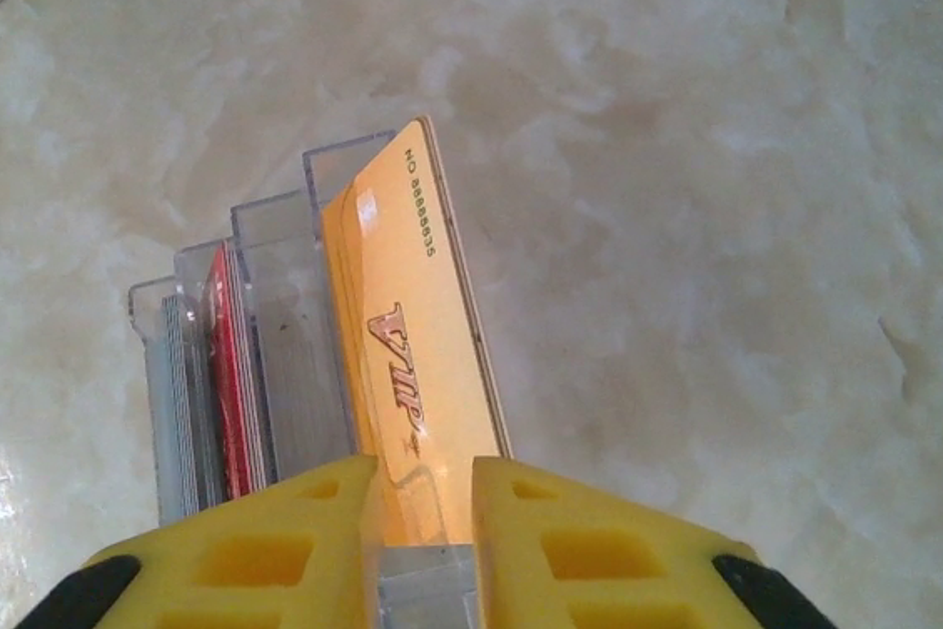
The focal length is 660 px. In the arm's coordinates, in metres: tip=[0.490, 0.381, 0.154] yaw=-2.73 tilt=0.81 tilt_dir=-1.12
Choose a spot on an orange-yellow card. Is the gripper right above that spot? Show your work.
Orange-yellow card: pixel (408, 321)
Spot straight below the gripper: (434, 490)
Gap right in the image ≈ -0.005 m
Gap up in the image ≈ 0.035 m
Image right, in the arm's axes = (cos(yaw), sin(yaw)) = (cos(-2.73), sin(-2.73)) = (-0.916, -0.400)
Image up, in the arm's axes = (-sin(yaw), cos(yaw)) = (0.400, -0.916)
Move = gap right · image right + gap up · image up = -0.005 · (-0.916, -0.400) + 0.035 · (0.400, -0.916) = (0.019, -0.030) m
Goal = tip + move = (0.490, 0.381) + (0.019, -0.030) = (0.509, 0.351) m
Length of the move = √(0.019² + (-0.030)²) = 0.036 m
Lined up (within 0.02 m)? 0.036 ≥ 0.02, so no
